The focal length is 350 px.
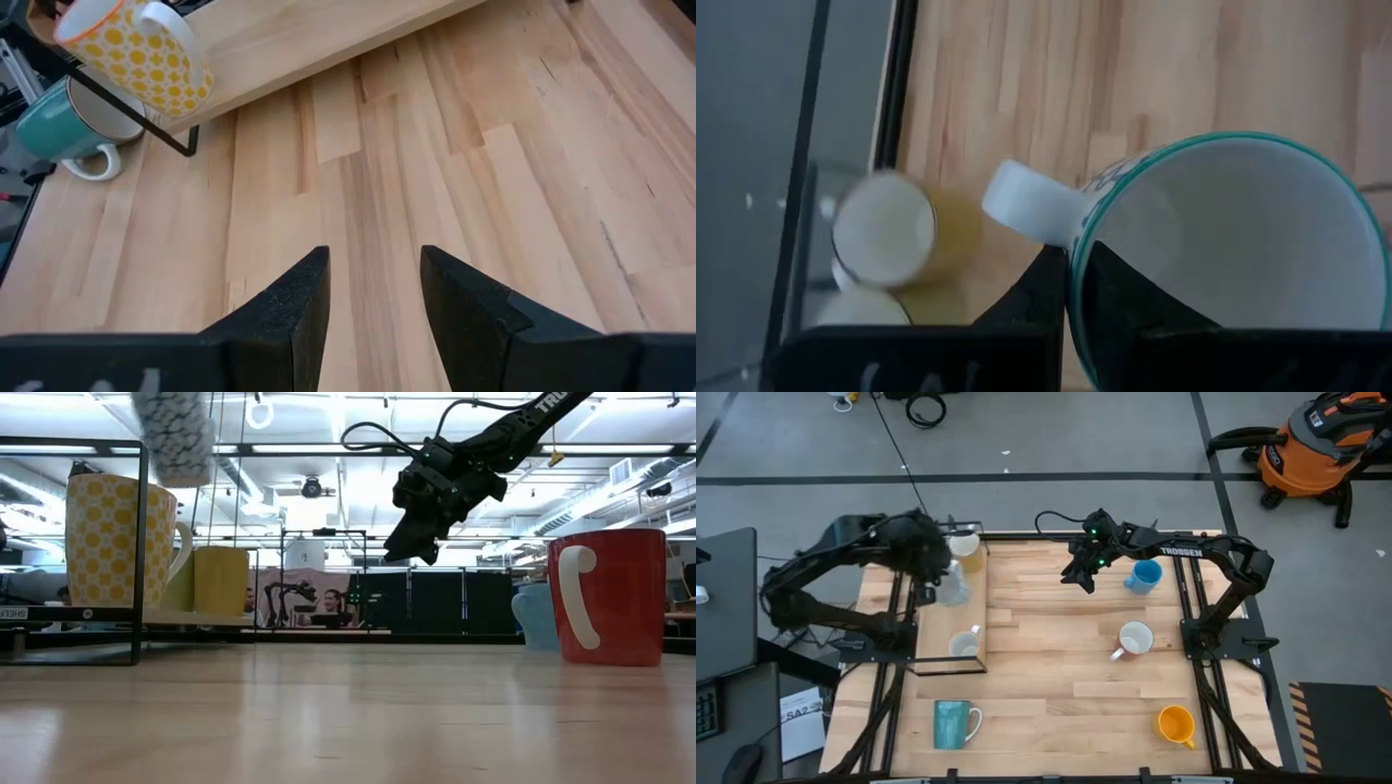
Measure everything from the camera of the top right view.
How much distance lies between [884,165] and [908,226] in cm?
21.4

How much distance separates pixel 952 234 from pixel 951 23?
0.32m

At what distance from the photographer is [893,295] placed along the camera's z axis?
27.0cm

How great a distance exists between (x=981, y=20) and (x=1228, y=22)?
30.2 centimetres

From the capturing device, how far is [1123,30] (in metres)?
0.42

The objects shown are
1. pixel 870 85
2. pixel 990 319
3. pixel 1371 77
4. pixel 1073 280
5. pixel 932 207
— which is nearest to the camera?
pixel 990 319

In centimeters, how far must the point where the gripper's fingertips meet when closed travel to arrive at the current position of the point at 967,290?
29.2

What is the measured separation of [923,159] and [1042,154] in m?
0.16

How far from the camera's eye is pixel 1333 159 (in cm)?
36.6

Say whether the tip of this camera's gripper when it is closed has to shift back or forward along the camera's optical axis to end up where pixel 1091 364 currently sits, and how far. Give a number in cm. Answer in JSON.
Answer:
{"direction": "back", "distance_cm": 2.1}

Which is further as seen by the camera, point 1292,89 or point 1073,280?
point 1292,89

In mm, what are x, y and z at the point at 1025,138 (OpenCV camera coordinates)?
(-25, -74, 432)

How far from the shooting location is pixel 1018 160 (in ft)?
1.41

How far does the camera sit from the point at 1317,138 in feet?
1.22

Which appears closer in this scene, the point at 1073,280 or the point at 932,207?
the point at 1073,280

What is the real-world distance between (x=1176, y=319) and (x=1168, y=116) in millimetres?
379

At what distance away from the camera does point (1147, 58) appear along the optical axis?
0.41 metres

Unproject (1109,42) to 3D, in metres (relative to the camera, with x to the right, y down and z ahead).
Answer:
(0.075, -0.191, 0.424)

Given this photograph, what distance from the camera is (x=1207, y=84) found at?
398mm

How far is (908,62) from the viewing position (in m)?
0.47

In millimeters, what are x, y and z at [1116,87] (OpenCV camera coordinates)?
(83, -134, 417)

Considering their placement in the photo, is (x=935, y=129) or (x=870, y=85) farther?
(x=870, y=85)

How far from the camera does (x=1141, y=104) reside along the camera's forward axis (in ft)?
1.34

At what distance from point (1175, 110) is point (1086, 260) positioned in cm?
36.0

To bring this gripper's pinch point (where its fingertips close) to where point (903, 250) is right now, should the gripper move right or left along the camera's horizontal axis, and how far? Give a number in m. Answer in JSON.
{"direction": "left", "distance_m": 0.120}

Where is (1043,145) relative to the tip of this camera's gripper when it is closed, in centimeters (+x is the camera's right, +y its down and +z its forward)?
(-1.4, -8.5, 31.7)

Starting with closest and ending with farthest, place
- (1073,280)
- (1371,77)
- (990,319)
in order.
(990,319)
(1073,280)
(1371,77)
